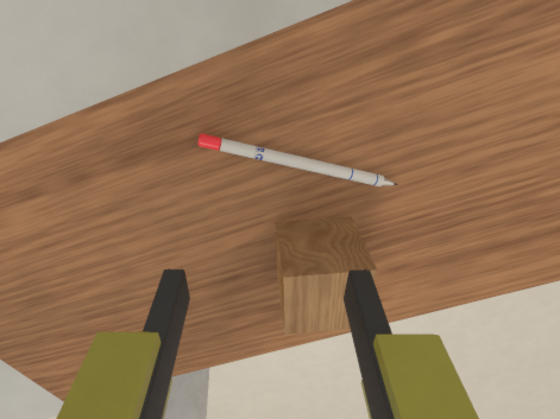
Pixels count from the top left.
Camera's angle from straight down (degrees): 35
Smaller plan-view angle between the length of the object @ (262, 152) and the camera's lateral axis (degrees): 17
